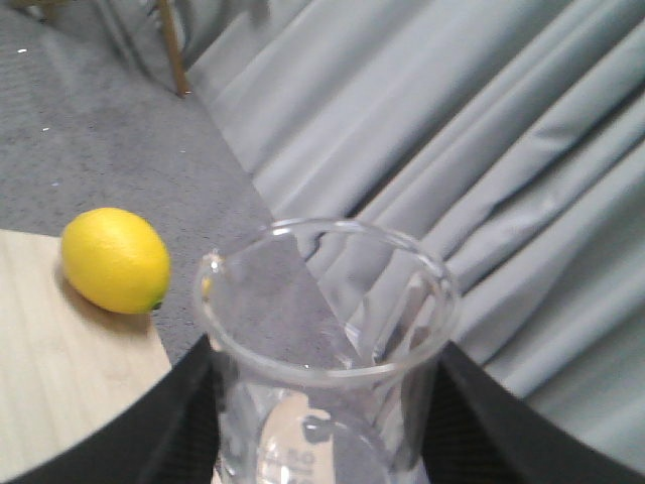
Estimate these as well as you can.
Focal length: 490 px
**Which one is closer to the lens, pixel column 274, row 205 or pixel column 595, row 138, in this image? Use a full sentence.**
In the comparison between pixel column 274, row 205 and pixel column 595, row 138, the closer to the camera is pixel column 595, row 138.

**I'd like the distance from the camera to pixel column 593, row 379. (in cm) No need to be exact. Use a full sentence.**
Pixel column 593, row 379 appears at a camera distance of 52 centimetres.

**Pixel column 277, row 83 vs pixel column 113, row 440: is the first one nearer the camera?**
No.

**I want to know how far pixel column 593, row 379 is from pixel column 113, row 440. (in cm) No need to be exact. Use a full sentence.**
A string stretched from pixel column 593, row 379 to pixel column 113, row 440 would measure 55 centimetres.

